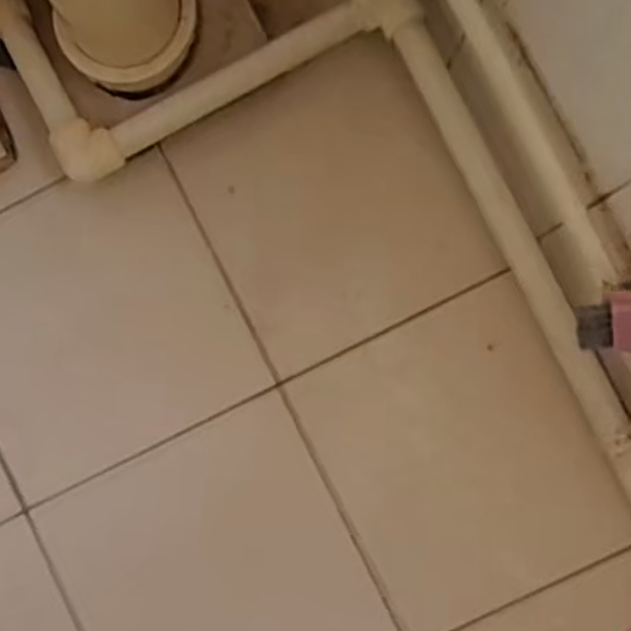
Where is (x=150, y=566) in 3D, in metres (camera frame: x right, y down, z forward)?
(-0.181, 0.276, 0.901)

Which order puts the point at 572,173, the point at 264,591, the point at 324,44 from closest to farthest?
the point at 572,173, the point at 324,44, the point at 264,591

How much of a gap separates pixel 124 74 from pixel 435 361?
0.422 metres

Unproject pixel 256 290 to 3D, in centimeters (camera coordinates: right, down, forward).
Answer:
(-6.4, -2.5, 88.7)

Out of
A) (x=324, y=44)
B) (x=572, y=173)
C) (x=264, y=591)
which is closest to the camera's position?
(x=572, y=173)

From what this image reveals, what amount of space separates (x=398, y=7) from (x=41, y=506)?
2.012 feet

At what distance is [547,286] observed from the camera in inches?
32.53

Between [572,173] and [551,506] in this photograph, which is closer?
[572,173]

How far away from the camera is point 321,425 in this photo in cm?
87.2

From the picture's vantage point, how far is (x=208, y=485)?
0.917 m

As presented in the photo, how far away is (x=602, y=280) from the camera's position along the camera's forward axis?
71.3cm

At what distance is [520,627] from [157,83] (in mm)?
645

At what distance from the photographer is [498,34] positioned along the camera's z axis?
73.4cm

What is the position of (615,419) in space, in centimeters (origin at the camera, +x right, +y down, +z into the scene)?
(27.5, 9.8, 81.1)

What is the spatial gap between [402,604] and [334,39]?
56.6 centimetres

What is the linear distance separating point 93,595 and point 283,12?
25.87 inches

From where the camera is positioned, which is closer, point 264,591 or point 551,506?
point 551,506

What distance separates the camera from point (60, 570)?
86.5cm

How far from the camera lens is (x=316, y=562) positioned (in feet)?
3.131

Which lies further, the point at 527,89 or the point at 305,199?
the point at 305,199

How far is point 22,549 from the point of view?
85.7 centimetres

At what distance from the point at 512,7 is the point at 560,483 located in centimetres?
44.3

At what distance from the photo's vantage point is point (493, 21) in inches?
29.00
